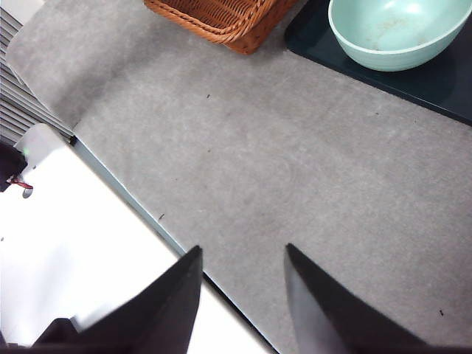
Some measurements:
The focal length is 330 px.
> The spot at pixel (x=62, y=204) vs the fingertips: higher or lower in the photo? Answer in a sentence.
The spot at pixel (x=62, y=204) is higher in the photo.
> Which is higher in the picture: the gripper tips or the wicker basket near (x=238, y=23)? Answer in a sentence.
In the picture, the wicker basket near (x=238, y=23) appears higher than the gripper tips.
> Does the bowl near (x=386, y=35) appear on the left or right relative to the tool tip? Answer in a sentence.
In this image, the bowl sits on the gripper's right.
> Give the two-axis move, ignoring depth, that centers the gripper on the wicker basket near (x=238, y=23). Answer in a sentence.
In the wrist camera view, aligning the jaws with the wicker basket takes a move of 0.4 cm left and 9.4 cm up.
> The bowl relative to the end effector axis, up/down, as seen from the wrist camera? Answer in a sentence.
For the arm to point straight at the bowl, its up/down shift in the gripper's own frame is 8.3 cm up.
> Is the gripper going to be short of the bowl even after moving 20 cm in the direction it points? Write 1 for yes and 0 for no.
1
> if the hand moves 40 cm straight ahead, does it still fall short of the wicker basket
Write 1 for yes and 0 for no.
0
